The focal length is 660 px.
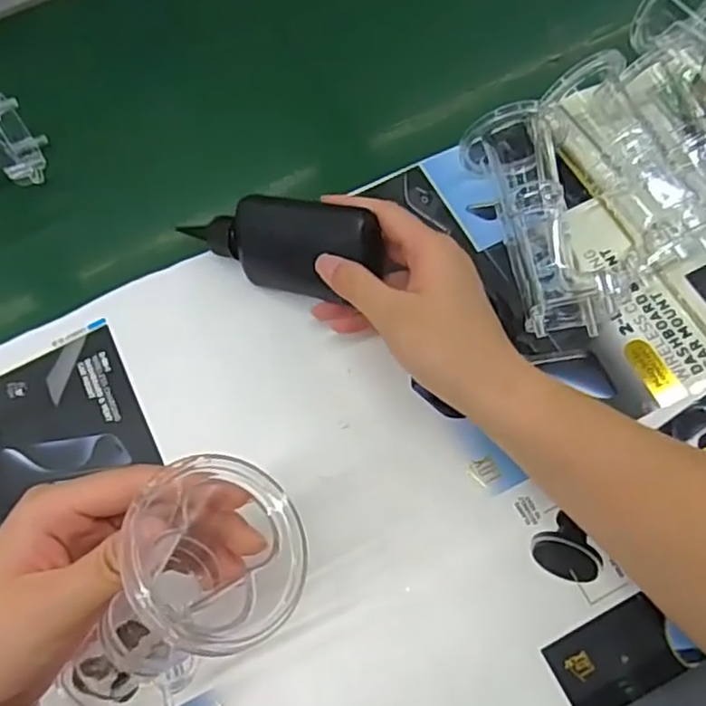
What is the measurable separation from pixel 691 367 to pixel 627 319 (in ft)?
0.15

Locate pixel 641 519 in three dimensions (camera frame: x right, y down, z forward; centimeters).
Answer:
(13.7, 7.9, 31.5)

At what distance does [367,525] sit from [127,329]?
0.19 meters

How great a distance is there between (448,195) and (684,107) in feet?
0.52

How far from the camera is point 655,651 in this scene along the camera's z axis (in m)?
0.34

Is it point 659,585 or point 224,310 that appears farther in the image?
point 224,310

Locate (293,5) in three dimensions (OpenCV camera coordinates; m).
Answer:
(-0.053, -0.310, 0.593)

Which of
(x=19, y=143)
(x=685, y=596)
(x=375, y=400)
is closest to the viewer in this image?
(x=685, y=596)

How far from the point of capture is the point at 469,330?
0.32 metres

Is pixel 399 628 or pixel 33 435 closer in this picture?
pixel 399 628

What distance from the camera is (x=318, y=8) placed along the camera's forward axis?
0.59 m

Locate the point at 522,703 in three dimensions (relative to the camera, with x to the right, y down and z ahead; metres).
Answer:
(0.084, 0.175, 0.331)

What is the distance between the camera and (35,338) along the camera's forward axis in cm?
41.4

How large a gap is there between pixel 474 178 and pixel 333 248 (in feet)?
0.45

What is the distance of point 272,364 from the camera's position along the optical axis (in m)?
0.41

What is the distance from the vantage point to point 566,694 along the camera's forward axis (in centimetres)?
33.2

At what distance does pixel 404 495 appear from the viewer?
14.50 inches

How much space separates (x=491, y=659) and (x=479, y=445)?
4.40 inches

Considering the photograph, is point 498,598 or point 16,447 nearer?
point 498,598

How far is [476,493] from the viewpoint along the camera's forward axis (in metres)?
0.37

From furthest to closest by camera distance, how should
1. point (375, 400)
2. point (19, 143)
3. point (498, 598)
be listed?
point (19, 143) > point (375, 400) > point (498, 598)

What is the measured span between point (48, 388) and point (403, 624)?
0.820 feet

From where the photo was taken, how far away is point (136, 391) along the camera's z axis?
39.9 cm
